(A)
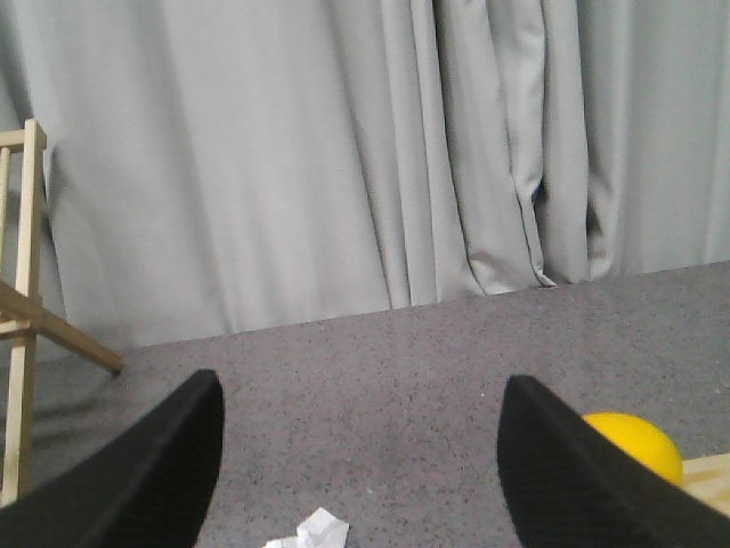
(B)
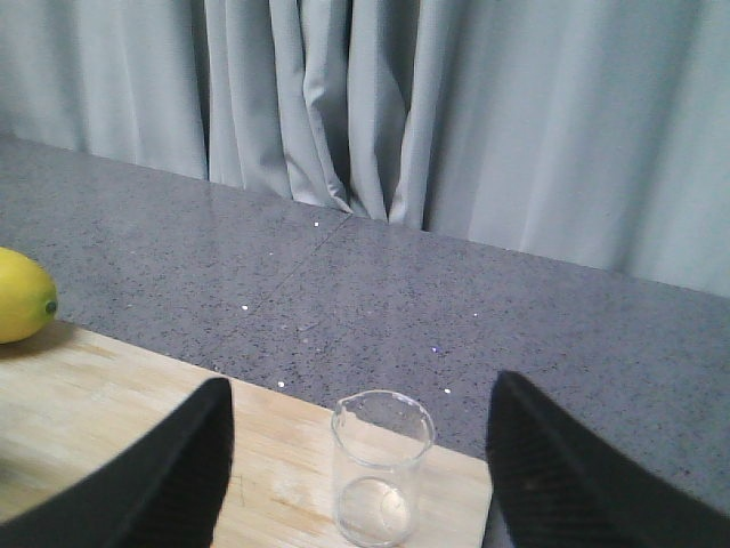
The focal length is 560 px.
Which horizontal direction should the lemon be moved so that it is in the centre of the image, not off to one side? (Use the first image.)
Left.
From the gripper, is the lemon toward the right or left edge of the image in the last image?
Left.
